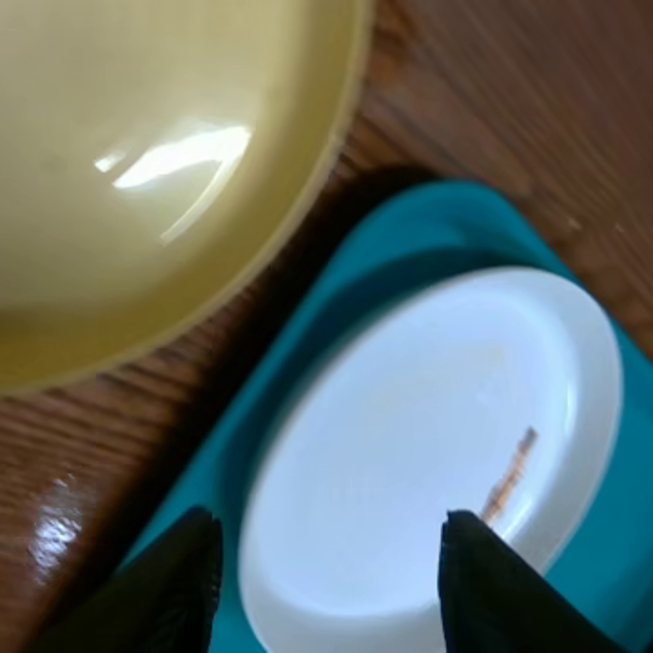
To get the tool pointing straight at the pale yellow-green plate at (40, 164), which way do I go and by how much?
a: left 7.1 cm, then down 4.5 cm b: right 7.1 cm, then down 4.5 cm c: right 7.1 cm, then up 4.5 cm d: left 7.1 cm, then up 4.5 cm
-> d
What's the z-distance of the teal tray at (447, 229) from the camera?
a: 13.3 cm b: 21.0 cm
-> b
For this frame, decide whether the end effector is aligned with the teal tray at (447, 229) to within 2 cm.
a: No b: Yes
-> a
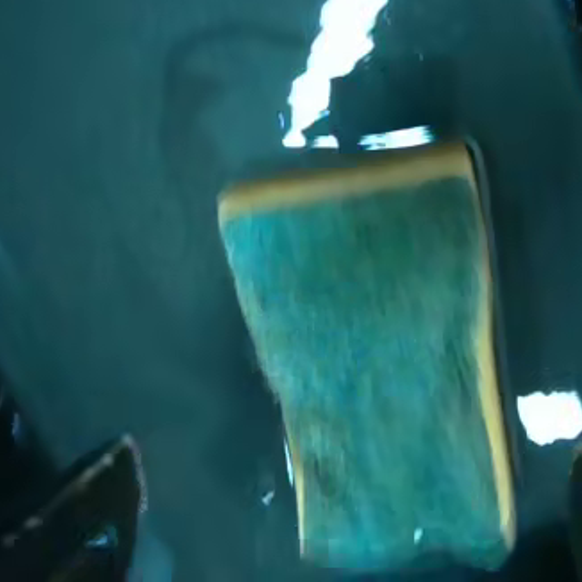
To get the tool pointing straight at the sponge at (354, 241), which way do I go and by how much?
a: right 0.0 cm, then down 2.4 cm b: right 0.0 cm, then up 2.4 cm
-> b
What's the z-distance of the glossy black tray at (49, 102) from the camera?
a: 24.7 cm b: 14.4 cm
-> b
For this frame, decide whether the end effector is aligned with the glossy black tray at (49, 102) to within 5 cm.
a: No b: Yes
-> a
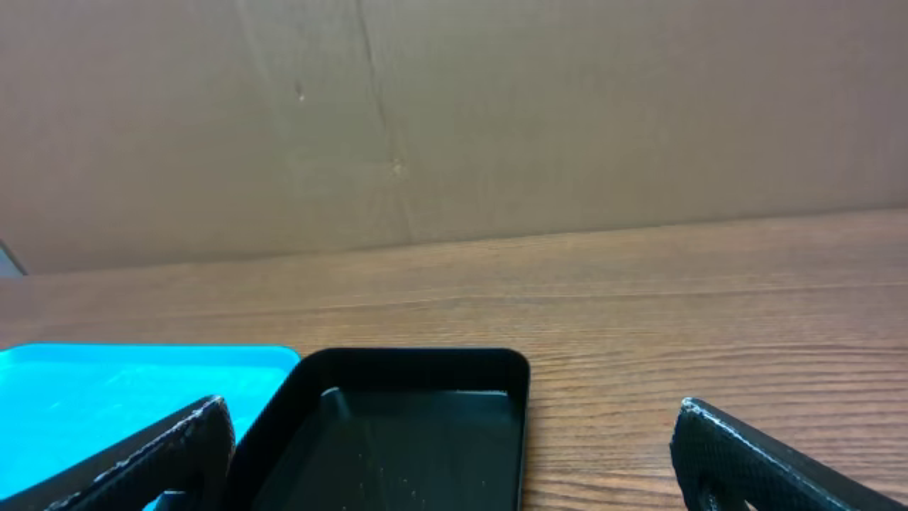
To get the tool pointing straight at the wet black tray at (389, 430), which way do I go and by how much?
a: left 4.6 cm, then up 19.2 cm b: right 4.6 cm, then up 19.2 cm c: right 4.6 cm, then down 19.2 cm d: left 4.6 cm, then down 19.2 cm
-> d
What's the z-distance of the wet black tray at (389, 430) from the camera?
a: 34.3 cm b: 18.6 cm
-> a
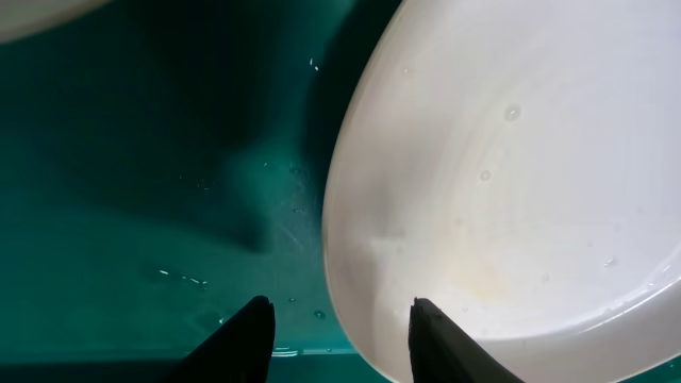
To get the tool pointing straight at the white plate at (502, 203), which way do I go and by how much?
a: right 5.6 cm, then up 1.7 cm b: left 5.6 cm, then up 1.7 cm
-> a
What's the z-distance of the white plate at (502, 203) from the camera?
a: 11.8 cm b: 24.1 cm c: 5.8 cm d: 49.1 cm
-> a
